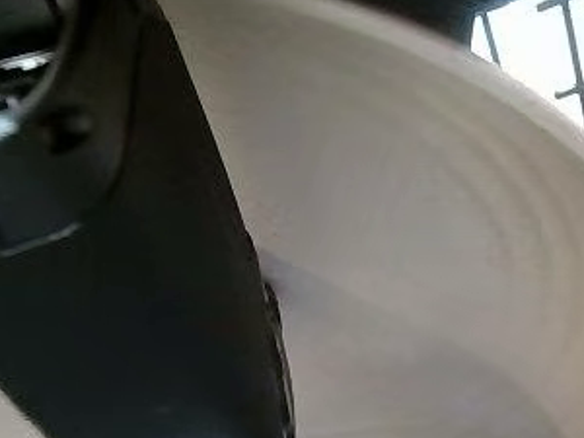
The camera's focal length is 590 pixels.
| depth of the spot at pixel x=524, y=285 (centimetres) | 13.0 |
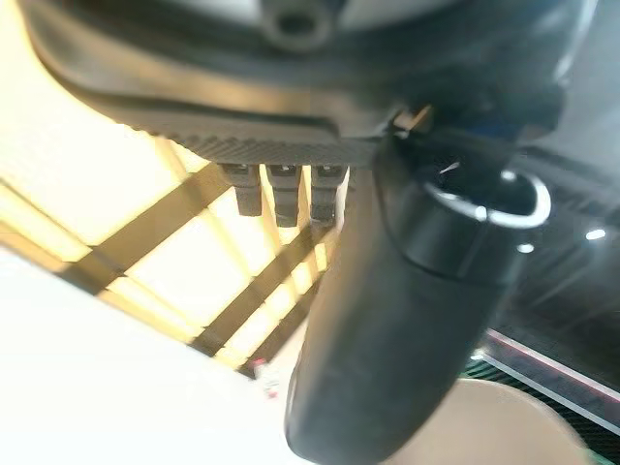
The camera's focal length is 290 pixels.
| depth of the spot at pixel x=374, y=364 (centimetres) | 6.9 |
